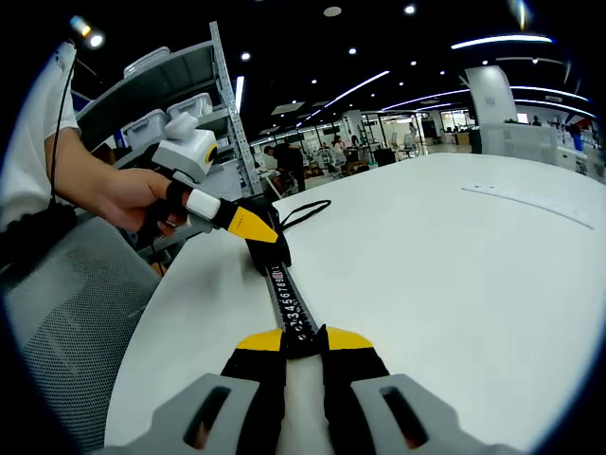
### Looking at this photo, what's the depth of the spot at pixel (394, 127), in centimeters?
491.9 cm

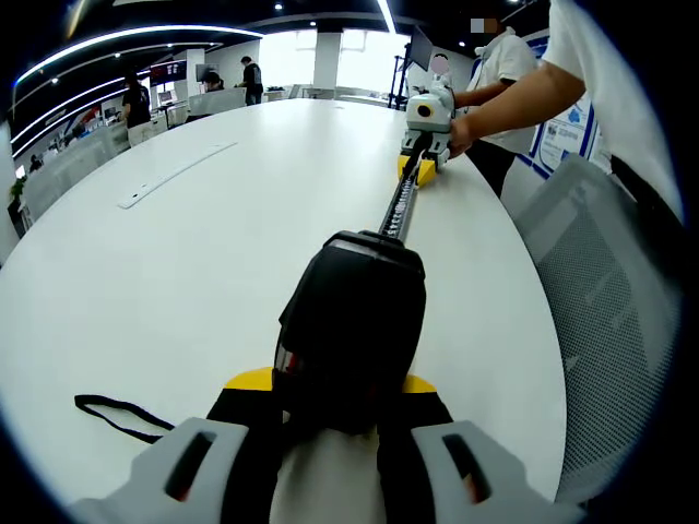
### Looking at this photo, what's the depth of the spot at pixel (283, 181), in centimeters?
29.2 cm

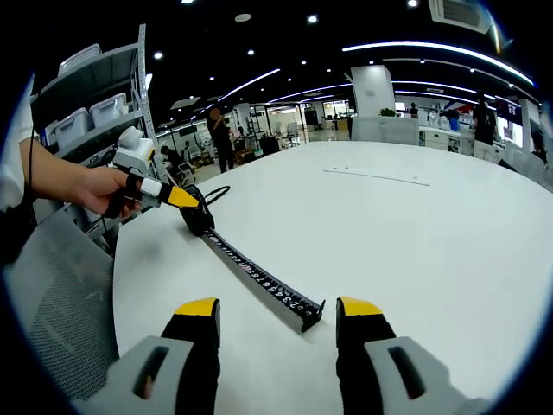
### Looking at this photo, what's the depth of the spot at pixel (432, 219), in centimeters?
21.2 cm

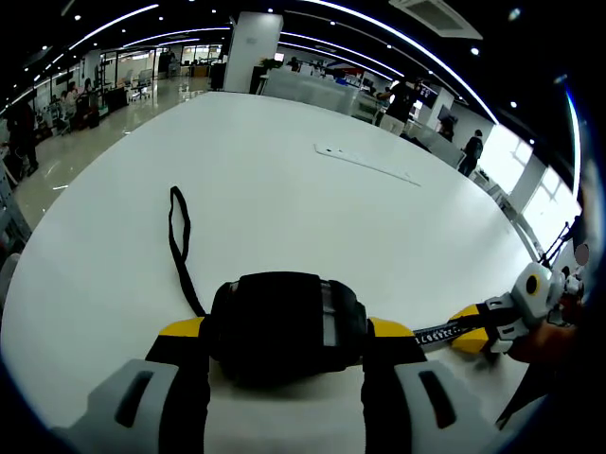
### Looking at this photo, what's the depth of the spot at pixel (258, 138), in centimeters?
37.3 cm

